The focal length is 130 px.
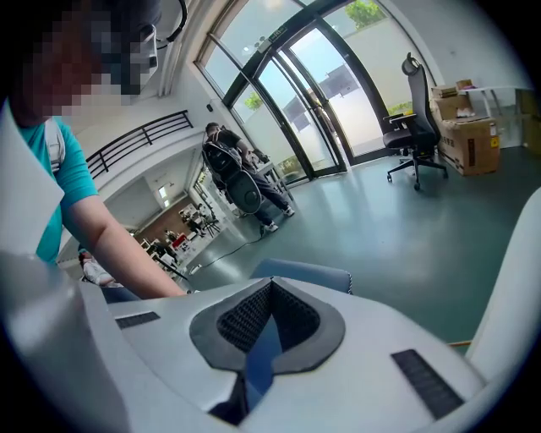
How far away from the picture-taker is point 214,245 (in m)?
2.97

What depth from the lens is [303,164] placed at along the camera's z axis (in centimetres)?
252.8

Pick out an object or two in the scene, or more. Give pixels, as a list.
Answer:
- black office chair (414,139)

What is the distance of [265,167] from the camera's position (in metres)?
1.97

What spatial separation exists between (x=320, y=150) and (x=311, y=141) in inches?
9.90

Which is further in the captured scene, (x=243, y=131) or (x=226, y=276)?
(x=243, y=131)

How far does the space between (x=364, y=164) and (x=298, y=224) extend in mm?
1619

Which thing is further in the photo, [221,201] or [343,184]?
[221,201]

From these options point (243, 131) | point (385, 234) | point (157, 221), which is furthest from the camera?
point (157, 221)

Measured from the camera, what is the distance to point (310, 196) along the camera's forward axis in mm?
2059

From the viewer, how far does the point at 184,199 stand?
6277 mm

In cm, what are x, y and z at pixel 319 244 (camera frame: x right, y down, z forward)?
(43.7, 25.9, 110.7)

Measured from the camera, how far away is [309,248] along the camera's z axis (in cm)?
115.0

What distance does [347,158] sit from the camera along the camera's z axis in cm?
199.0

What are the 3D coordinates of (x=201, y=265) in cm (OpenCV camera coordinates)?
(-147.6, 102.5, 239.1)

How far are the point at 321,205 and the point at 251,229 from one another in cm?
138.8

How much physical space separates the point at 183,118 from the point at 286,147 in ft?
11.06

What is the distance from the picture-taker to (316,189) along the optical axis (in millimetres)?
2172
